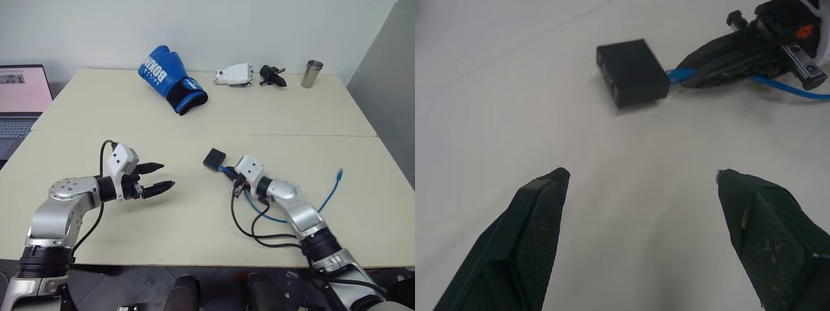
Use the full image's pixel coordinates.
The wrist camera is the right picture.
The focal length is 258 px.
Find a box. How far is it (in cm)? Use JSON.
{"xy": [632, 72], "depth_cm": 20.3}
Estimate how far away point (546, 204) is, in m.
0.08
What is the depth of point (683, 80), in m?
0.21
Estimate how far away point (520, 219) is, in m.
0.06
